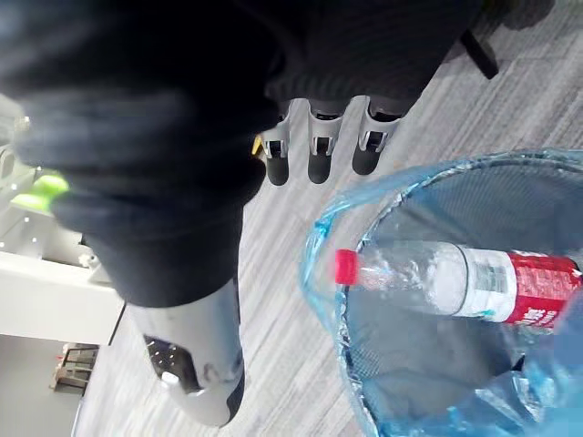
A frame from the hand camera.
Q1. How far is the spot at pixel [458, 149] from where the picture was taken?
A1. About 50.5 centimeters.

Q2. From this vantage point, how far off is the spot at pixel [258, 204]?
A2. Roughly 126.0 centimeters from the viewpoint.

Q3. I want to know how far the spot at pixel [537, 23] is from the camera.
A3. 45.1 centimeters or so.

